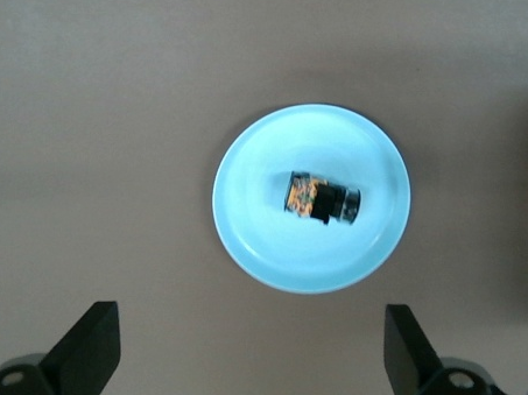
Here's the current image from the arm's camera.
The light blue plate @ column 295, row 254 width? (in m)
0.19 metres.
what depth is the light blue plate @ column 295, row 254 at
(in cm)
45 centimetres.
